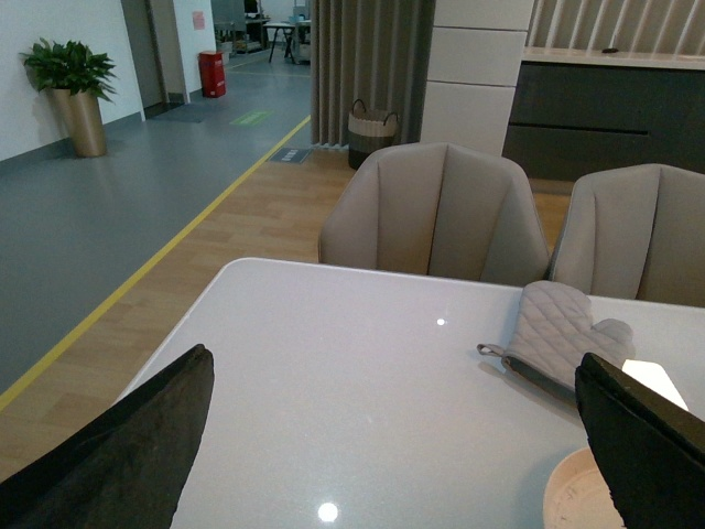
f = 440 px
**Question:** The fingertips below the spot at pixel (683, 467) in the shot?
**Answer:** No.

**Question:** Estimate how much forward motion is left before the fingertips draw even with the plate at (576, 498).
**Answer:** Approx. 179 millimetres.

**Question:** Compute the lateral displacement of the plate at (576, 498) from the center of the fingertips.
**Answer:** Right by 210 millimetres.

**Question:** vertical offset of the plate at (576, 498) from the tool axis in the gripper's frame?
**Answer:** Down by 335 millimetres.

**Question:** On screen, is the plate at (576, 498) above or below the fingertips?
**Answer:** Below.

